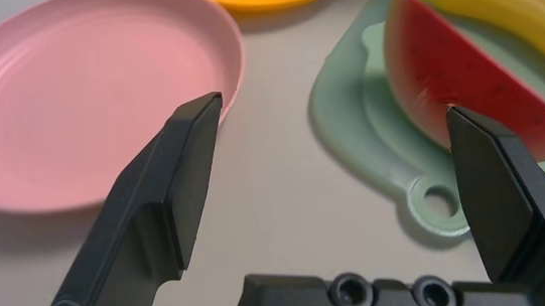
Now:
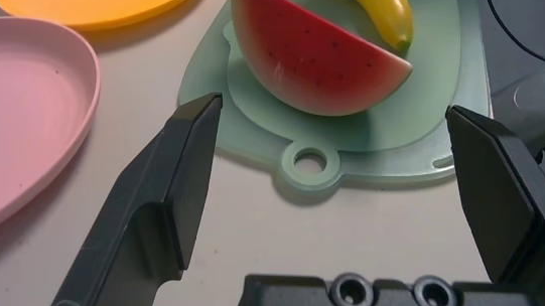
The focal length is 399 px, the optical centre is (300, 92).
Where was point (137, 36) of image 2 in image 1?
[275, 23]
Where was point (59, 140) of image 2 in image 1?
hidden
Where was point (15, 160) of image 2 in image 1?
[155, 124]
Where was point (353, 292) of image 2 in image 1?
on the gripper
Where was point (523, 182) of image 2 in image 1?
on the gripper
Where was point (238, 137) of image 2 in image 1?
[365, 154]
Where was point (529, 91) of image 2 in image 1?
out of view
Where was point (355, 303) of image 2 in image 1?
on the gripper
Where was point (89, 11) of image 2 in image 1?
out of view
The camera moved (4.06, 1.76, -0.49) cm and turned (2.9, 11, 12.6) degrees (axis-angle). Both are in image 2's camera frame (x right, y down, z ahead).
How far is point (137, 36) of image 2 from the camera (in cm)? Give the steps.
Same point in image 1: (275, 23)
Lens distortion: small
Without the rotation = (275, 23) rotated by (-2.9, -11, -12.6) degrees = (184, 57)
Parallax in x = 184 - 137 = 47 px
Pixels from centre = 184 - 300 = -116 px
Depth = (focal length × move right - pixels from centre × move ahead) / parallax = (399 × 4.06 - (-116) × (-0.49)) / 47 = (1619.94 - 56.84) / 47 = 1563.1 / 47 = 33.3 cm
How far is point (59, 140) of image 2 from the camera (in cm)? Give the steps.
Same point in image 1: hidden, so can't triangulate
Depth ≈ 25.1 cm
